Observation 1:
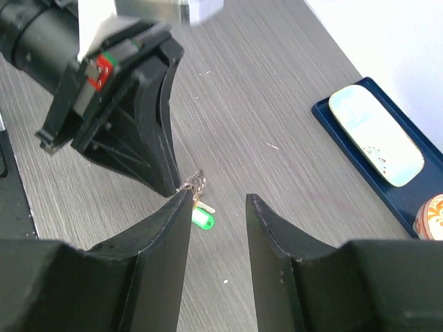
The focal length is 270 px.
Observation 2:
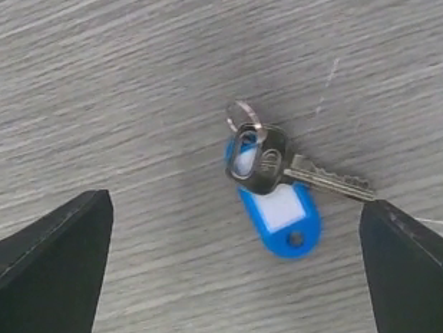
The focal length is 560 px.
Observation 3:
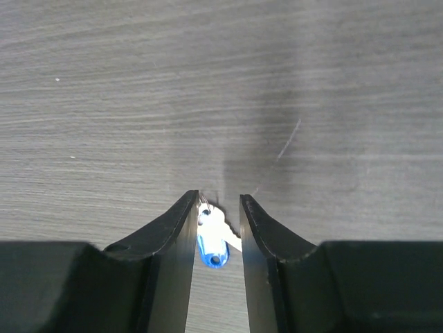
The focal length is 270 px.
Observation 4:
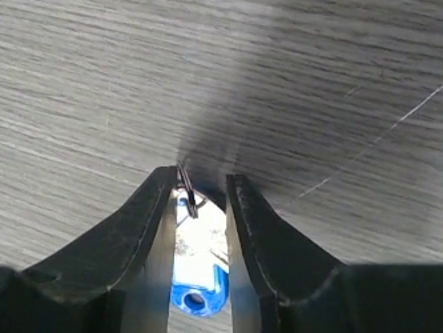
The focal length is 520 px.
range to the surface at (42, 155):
7 inches.
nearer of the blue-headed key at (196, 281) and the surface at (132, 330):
The surface at (132, 330).
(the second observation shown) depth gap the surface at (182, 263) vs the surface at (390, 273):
3 inches.
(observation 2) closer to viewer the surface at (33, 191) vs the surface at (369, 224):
The surface at (369, 224).
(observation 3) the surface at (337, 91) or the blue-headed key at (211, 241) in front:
The surface at (337, 91).
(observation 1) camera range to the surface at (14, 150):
14 inches.
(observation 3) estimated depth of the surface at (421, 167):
6 inches.
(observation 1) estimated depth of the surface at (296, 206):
17 inches.
